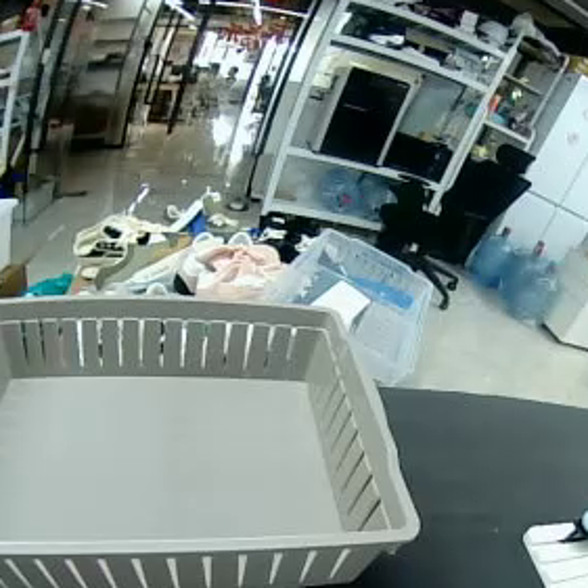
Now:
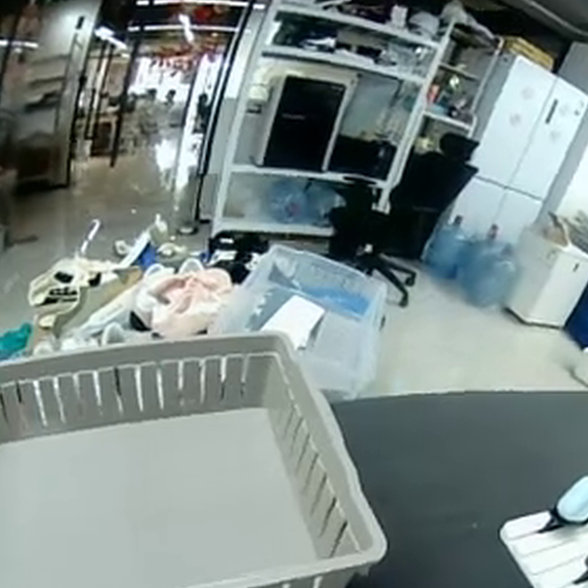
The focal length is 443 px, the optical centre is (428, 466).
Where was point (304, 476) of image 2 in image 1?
[340, 452]
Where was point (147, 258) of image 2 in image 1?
[197, 226]
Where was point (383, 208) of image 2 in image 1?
[434, 210]
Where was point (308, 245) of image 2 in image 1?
[357, 236]
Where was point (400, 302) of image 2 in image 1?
[440, 304]
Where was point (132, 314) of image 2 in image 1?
[177, 277]
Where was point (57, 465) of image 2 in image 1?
[88, 408]
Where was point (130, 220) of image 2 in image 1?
[180, 190]
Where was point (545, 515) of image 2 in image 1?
[568, 526]
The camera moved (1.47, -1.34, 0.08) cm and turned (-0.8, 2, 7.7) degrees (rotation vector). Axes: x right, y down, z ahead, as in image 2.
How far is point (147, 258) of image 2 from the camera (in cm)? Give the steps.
Same point in image 1: (197, 226)
Lens distortion: too large to triangulate
Estimated depth ≈ 90.8 cm
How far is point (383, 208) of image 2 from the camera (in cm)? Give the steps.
Same point in image 1: (434, 210)
Lens distortion: too large to triangulate
Estimated depth ≈ 267.5 cm
